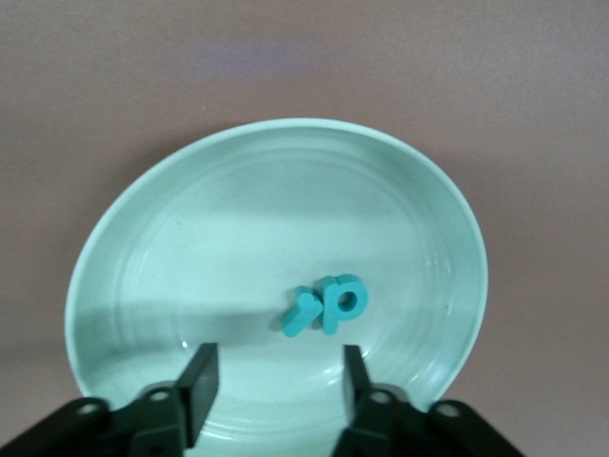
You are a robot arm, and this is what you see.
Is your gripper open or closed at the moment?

It is open.

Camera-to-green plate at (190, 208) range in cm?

about 16.5 centimetres

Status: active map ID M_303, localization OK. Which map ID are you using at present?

The active map ID is M_303.

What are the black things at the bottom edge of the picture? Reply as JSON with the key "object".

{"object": "gripper fingers"}

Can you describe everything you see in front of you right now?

I see a round, pale green plate or shallow dish resting on a plain brownish surface. Two small teal letter-shaped pieces lie close together in it, one of them shaped like a p. The black fingers of my gripper reach in from the bottom of the view.

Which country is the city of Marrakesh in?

Marrakesh is in Morocco.

